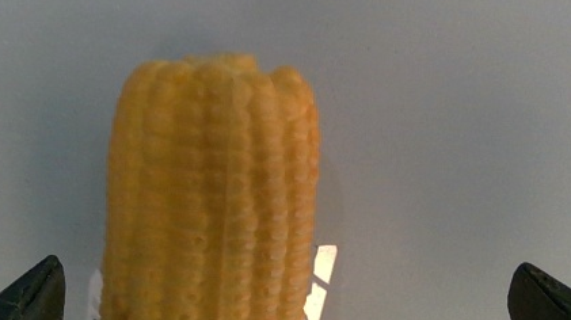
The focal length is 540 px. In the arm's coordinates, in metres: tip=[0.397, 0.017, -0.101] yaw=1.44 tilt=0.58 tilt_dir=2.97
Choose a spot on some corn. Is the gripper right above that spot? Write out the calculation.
Corn: at (216, 137)
Where the gripper would land: (277, 268)
Offset right in the image ≈ -0.013 m
Offset up in the image ≈ 0.027 m
Image right, in the arm's axes = (cos(yaw), sin(yaw)) = (cos(1.44), sin(1.44)) = (0.130, 0.991)
Image up, in the arm's axes = (-sin(yaw), cos(yaw)) = (-0.991, 0.130)
Move = offset right * image right + offset up * image up = -0.013 * (0.130, 0.991) + 0.027 * (-0.991, 0.130) = (-0.028, -0.009) m
Goal = tip + move = (0.397, 0.017) + (-0.028, -0.009) = (0.369, 0.008) m
Length of the move = sqrt((-0.028)^2 + (-0.009)^2) = 0.029 m
Lined up (within 0.02 m)? 0.029 >= 0.02, so no
